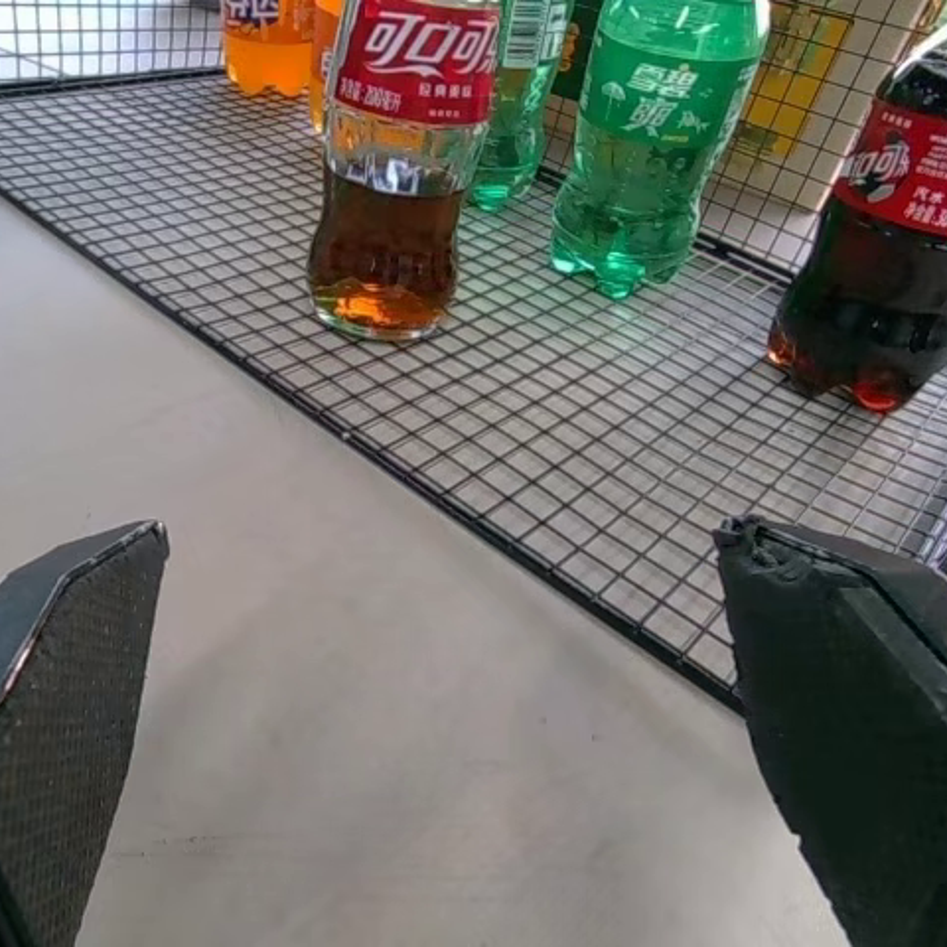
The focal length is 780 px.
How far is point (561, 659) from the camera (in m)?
0.180
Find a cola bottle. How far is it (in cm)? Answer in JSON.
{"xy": [415, 60], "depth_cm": 23.0}
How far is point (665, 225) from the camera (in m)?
0.316
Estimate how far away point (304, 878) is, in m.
0.134
